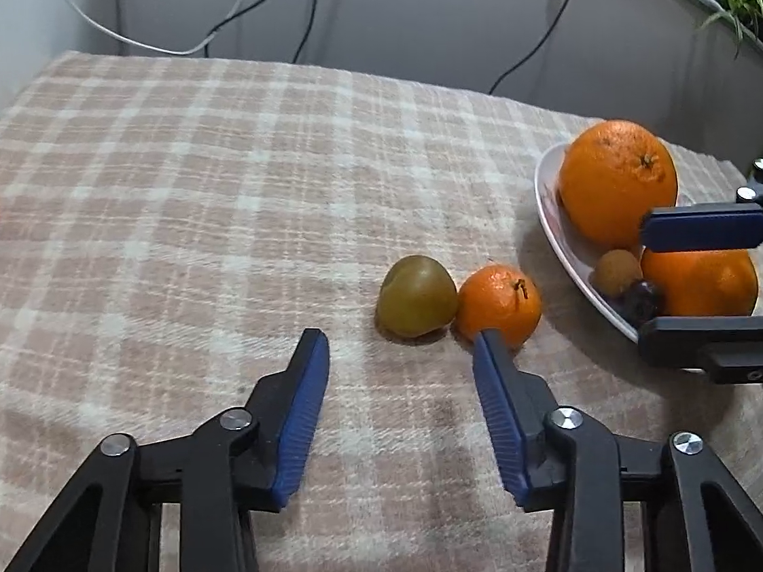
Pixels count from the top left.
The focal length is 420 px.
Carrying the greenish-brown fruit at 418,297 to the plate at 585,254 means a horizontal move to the right in the frame.
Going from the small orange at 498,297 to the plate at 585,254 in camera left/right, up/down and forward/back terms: 7.1 cm to the right, 1.3 cm up and 6.8 cm forward.
